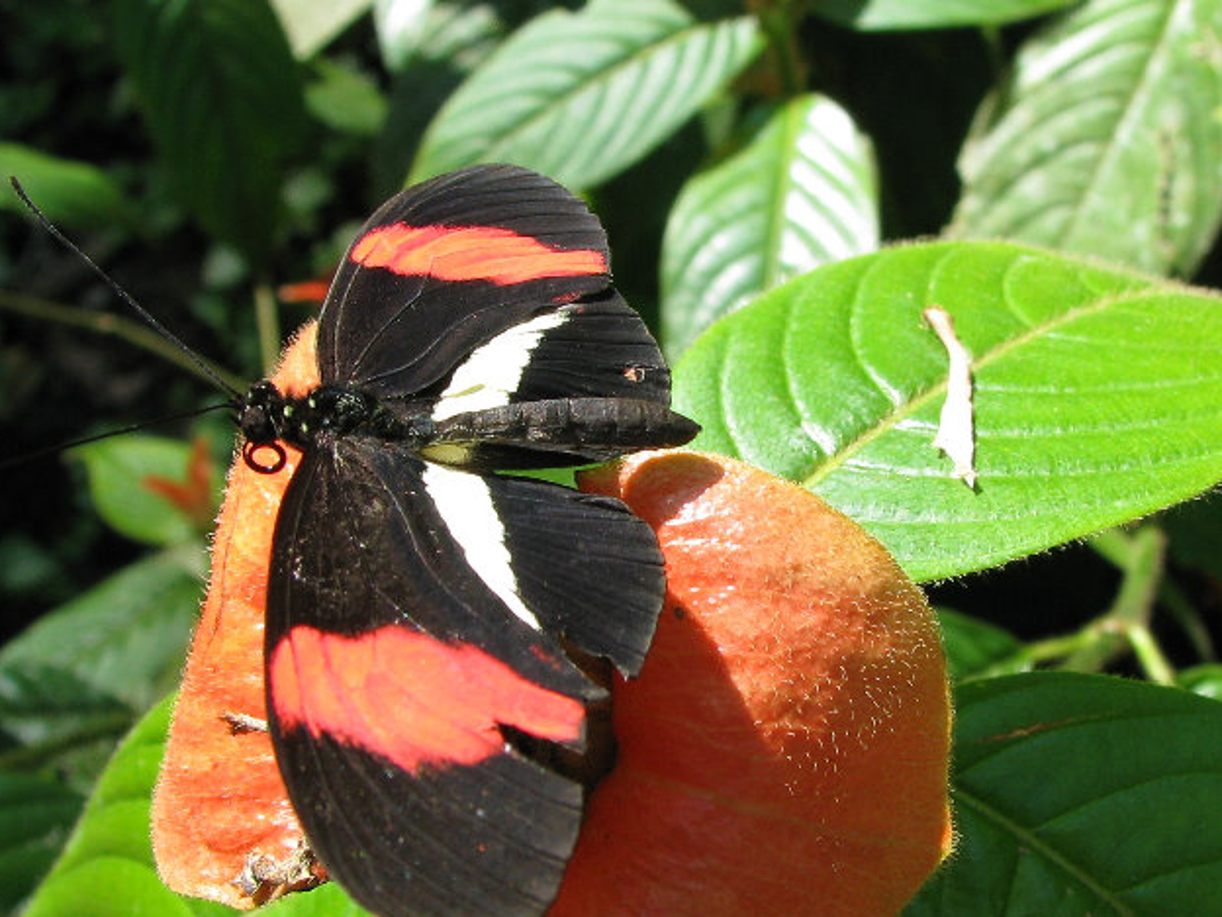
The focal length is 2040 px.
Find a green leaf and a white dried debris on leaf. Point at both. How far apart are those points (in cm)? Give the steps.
Green leaf: pixel (1038, 396), depth ≈ 20.9 cm
White dried debris on leaf: pixel (956, 400), depth ≈ 20.9 cm
Offset across the image ≈ 0.8 cm
Depth offset = 20.9 - 20.9 = 0.0 cm
Distance = √(offset across the image² + depth offset²) = √(0.8² + 0.0²) = 0.8 cm
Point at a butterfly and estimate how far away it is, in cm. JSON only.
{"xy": [457, 547], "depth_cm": 16.0}
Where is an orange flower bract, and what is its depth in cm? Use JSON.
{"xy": [688, 798], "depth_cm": 15.6}
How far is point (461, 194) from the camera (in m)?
0.20
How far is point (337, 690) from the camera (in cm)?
15.2
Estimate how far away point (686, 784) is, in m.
0.16
